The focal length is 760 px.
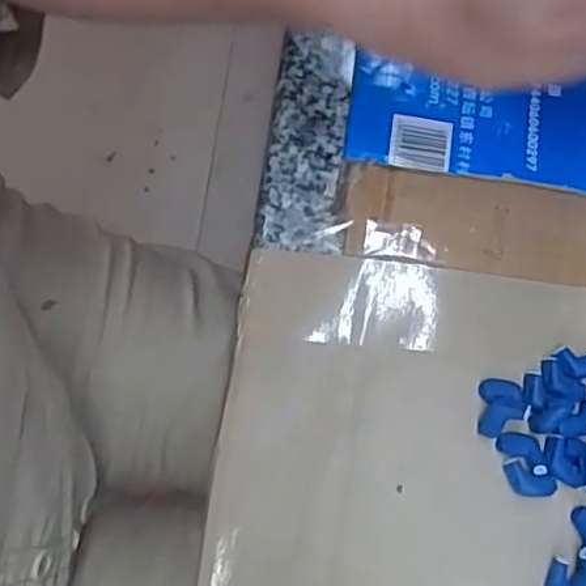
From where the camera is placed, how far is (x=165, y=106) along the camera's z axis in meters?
1.13

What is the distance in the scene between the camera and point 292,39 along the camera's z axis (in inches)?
13.62

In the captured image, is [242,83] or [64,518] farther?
[242,83]

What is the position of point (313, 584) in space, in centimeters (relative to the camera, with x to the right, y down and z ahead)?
(0.9, 11.2, 29.3)

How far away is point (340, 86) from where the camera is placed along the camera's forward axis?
34.3cm

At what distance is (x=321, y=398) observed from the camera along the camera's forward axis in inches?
12.10

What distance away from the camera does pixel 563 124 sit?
326 millimetres

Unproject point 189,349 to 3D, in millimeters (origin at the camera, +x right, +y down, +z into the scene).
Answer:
(-54, 31, 429)

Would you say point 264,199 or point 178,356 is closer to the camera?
point 264,199

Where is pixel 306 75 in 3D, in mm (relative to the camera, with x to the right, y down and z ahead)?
(8, -97, 345)

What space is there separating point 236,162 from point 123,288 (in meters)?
0.75

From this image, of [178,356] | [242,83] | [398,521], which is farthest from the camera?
[242,83]

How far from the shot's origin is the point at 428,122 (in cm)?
32.8

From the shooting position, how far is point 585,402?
0.30 metres

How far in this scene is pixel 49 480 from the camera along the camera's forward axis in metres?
0.33

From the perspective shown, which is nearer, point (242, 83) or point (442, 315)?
point (442, 315)

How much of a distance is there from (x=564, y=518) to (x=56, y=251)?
318mm

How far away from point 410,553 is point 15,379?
0.526ft

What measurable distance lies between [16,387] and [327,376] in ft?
0.38

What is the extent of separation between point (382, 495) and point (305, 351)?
2.56 inches

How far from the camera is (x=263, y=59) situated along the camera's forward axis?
1.09 metres

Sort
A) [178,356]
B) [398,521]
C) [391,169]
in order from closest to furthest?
[398,521] → [391,169] → [178,356]

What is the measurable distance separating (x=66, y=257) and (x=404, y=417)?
0.804 ft
